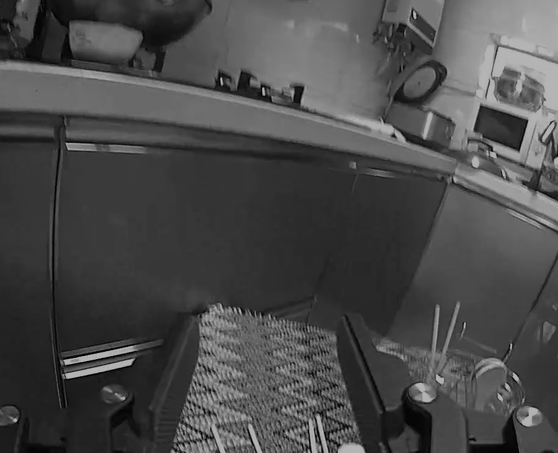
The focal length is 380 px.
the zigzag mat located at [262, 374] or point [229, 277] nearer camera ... The zigzag mat located at [262, 374]
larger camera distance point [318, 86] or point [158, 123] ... Point [318, 86]
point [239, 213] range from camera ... 58 cm
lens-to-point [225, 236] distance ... 58 cm
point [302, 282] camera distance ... 80 cm
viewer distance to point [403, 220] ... 104 cm
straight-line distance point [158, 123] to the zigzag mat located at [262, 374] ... 36 cm
